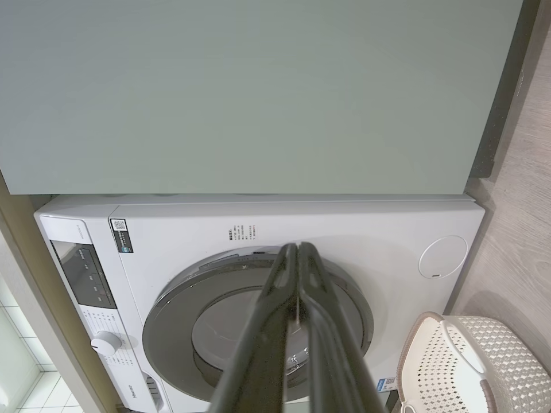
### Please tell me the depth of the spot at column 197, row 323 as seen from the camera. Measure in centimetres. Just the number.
61.2

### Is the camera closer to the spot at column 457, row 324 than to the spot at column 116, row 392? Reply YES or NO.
YES.

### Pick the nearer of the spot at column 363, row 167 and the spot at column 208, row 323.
spot at column 363, row 167

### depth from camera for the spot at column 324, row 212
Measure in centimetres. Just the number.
53.2

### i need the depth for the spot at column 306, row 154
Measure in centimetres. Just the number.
49.8

